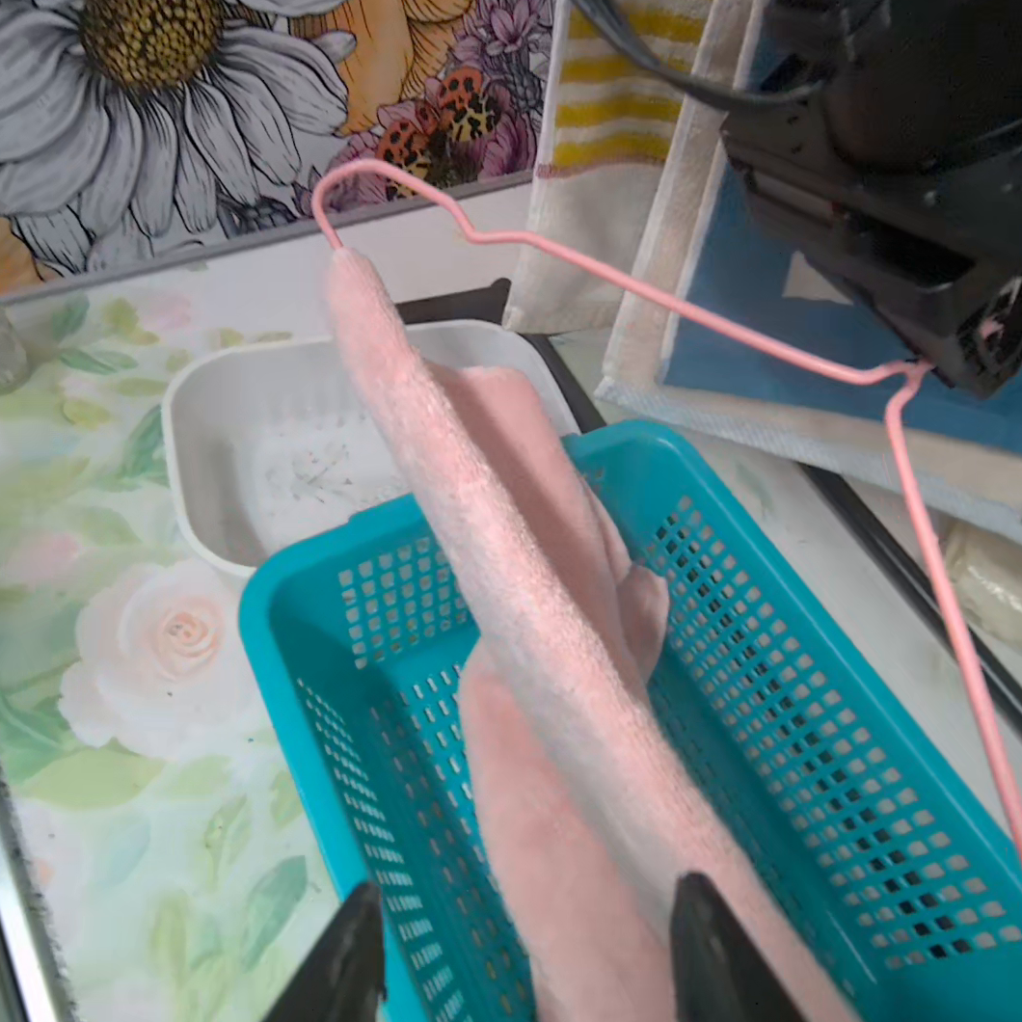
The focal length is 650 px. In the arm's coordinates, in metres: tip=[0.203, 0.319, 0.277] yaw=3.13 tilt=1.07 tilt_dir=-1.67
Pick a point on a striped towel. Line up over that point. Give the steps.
Striped towel: at (632, 124)
Spot straight below the gripper: (443, 973)
Offset right in the image ≈ 0.061 m
Offset up in the image ≈ 0.355 m
Image right, in the arm's axes = (cos(yaw), sin(yaw)) = (cos(3.13), sin(3.13)) = (-1.000, 0.012)
Image up, in the arm's axes = (-sin(yaw), cos(yaw)) = (-0.012, -1.000)
Move = offset right × image right + offset up × image up = 0.061 × (-1.000, 0.012) + 0.355 × (-0.012, -1.000) = (-0.065, -0.354) m
New position = tip + move = (0.203, 0.319) + (-0.065, -0.354) = (0.138, -0.035) m
Distance to move = √((-0.065)² + (-0.354)²) = 0.360 m
Lined up already (within 0.02 m)? 0.360 ≥ 0.02, so no
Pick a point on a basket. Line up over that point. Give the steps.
Basket: at (875, 847)
Spot straight below the gripper: (443, 973)
Offset right in the image ≈ 0.215 m
Offset up in the image ≈ 0.054 m
Image right, in the arm's axes = (cos(yaw), sin(yaw)) = (cos(3.13), sin(3.13)) = (-1.000, 0.012)
Image up, in the arm's axes = (-sin(yaw), cos(yaw)) = (-0.012, -1.000)
Move = offset right × image right + offset up × image up = 0.215 × (-1.000, 0.012) + 0.054 × (-0.012, -1.000) = (-0.216, -0.051) m
New position = tip + move = (0.203, 0.319) + (-0.216, -0.051) = (-0.013, 0.268) m
Distance to move = √((-0.216)² + (-0.051)²) = 0.222 m
Lined up already (within 0.02 m)? 0.222 ≥ 0.02, so no
